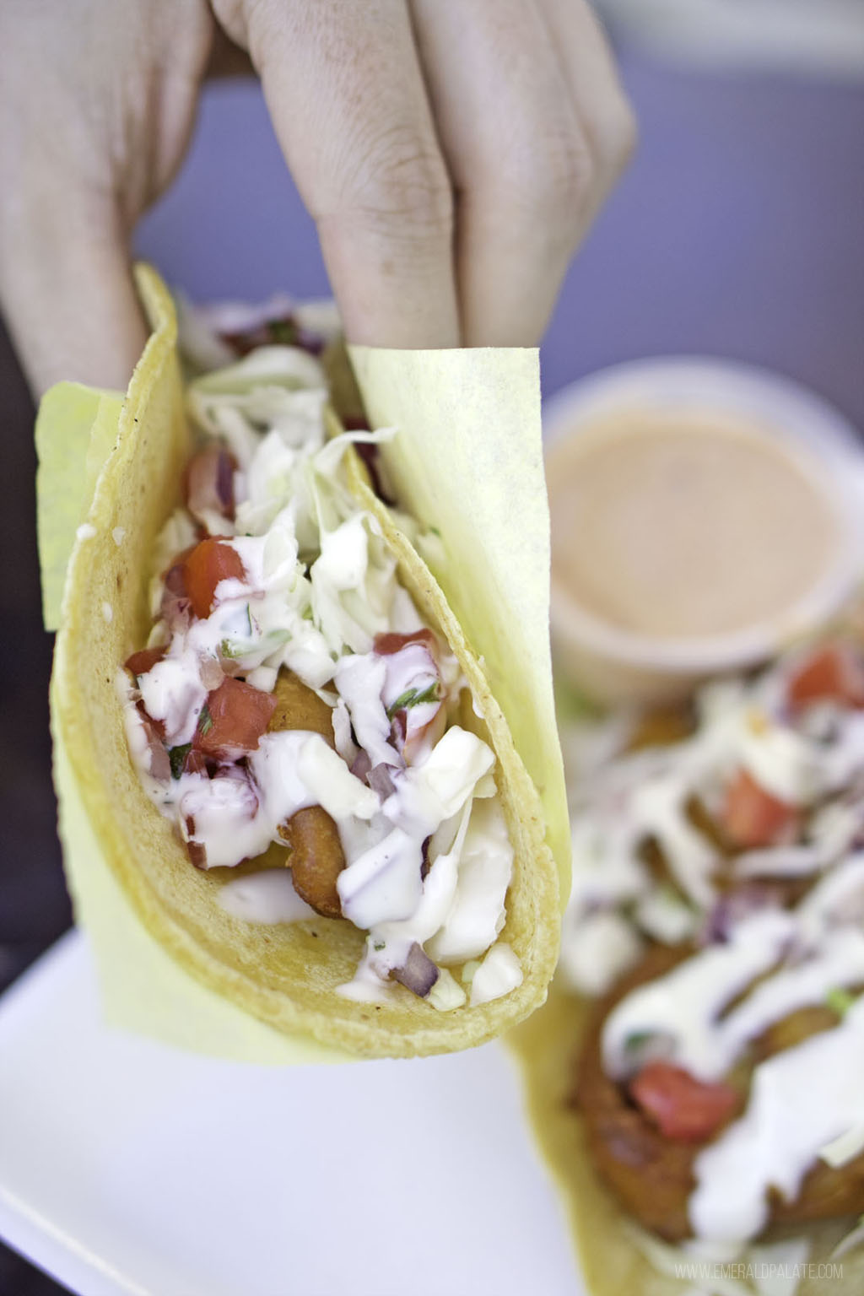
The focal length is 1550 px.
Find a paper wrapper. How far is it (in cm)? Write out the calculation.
Location: (457, 498)
Edge pixels: (108, 1016), (496, 355)
Span in the image = √((496 - 108)² + (1016 - 355)²) = 766 px
True span ≈ 9.5 cm
Distance = focal length · true span / span in the image = 1550 · 9.5 / 766 = 19.2 cm
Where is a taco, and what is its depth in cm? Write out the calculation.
Location: (293, 715)
Edge pixels: (144, 268), (423, 1053)
Span in the image = √((423 - 144)² + (1053 - 268)²) = 833 px
True span ≈ 10.4 cm
Distance = focal length · true span / span in the image = 1550 · 10.4 / 833 = 19.4 cm
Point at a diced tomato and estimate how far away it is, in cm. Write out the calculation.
Location: (682, 1102)
Edge pixels: (631, 1082), (727, 1119)
Span in the image = √((727 - 631)² + (1119 - 1082)²) = 103 px
True span ≈ 1.7 cm
Distance = focal length · true span / span in the image = 1550 · 1.7 / 103 = 25.6 cm
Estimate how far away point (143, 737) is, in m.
0.189
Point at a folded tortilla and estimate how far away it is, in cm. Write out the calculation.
Location: (116, 623)
Edge pixels: (258, 1058), (362, 352)
Span in the image = √((362 - 258)² + (1058 - 352)²) = 714 px
True span ≈ 8.7 cm
Distance = focal length · true span / span in the image = 1550 · 8.7 / 714 = 18.9 cm
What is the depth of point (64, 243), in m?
0.229
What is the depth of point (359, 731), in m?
0.197
